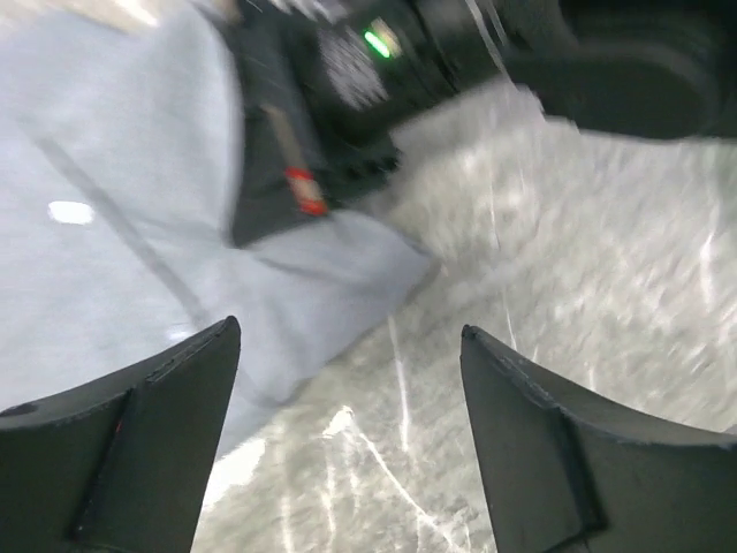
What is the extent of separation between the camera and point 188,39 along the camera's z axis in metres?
0.27

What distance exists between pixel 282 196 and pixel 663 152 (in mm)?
256

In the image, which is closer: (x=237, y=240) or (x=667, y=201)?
(x=237, y=240)

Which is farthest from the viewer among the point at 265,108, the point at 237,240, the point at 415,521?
the point at 415,521

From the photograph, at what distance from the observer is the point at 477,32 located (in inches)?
6.05

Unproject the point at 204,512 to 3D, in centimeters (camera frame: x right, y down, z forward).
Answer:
(-10.1, 14.4, 27.7)

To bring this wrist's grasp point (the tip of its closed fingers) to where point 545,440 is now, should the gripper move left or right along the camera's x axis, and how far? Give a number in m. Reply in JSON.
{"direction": "right", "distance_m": 0.038}

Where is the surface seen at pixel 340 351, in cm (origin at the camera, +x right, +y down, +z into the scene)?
(-1.7, 4.5, 28.3)

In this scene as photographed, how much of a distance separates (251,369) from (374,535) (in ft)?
0.43

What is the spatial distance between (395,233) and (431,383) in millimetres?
98

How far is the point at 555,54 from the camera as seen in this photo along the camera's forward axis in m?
0.12

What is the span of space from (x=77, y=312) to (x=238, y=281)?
0.322ft

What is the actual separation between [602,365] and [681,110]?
0.23 metres

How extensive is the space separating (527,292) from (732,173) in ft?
0.54

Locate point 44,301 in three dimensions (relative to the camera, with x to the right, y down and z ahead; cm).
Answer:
(-19.4, 1.3, 26.8)

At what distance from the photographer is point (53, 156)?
10.57 inches

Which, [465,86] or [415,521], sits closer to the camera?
[465,86]

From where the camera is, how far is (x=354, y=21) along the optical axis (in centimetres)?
17.5

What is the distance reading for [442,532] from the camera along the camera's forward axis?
0.29m

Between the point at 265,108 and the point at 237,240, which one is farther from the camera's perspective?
the point at 237,240

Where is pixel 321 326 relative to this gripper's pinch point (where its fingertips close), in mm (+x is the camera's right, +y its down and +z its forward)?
(-22, 12, 133)

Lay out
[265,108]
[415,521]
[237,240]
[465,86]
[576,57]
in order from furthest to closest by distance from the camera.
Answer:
[415,521] → [237,240] → [265,108] → [465,86] → [576,57]

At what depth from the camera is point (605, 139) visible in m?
0.30

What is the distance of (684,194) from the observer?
0.30 metres

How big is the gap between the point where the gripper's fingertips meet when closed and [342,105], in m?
0.10

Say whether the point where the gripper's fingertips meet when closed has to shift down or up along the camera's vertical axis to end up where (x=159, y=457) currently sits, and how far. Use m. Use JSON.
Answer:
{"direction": "down", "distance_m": 0.020}

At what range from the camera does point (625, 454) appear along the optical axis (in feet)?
0.18
